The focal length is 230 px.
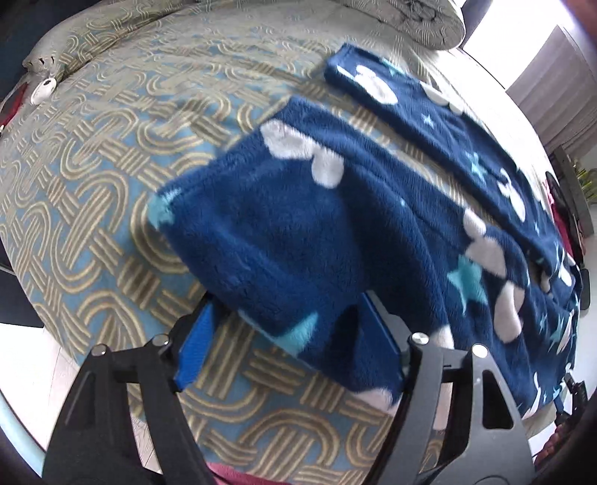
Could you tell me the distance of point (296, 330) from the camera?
110 millimetres

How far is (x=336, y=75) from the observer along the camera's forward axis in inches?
8.46

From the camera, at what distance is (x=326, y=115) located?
176mm

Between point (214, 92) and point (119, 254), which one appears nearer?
point (119, 254)

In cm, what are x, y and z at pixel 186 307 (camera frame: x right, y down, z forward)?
(-6.0, 4.0, 11.9)

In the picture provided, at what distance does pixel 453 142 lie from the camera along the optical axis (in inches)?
9.34

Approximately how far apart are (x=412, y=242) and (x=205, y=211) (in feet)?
0.41

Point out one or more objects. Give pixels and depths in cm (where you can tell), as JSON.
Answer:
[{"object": "thick navy fleece pants", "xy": [298, 238], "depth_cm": 13.3}, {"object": "patterned bed", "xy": [93, 168]}]

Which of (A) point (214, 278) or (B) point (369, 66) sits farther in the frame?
(B) point (369, 66)

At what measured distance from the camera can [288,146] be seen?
15.8 centimetres

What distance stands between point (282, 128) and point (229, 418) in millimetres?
202

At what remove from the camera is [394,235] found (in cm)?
13.2

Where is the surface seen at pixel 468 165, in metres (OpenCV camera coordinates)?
(0.236, -0.094, 0.224)

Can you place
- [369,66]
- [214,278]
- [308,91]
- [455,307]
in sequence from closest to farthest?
[214,278] < [455,307] < [308,91] < [369,66]

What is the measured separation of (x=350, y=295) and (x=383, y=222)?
0.05 metres

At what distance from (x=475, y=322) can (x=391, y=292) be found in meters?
0.10

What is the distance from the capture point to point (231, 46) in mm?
238

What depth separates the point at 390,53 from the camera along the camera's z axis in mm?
335
